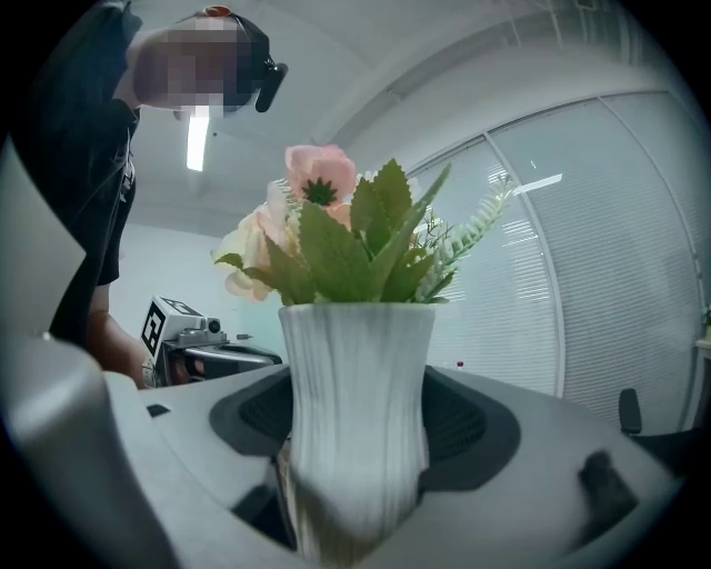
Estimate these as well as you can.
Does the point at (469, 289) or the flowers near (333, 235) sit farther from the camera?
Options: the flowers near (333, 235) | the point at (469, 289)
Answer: the point at (469, 289)
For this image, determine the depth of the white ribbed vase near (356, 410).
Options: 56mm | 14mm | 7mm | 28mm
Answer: 56mm
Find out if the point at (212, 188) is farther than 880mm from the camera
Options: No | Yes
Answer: Yes
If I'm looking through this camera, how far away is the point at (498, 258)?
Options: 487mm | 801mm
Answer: 801mm
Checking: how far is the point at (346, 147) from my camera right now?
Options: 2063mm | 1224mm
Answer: 2063mm
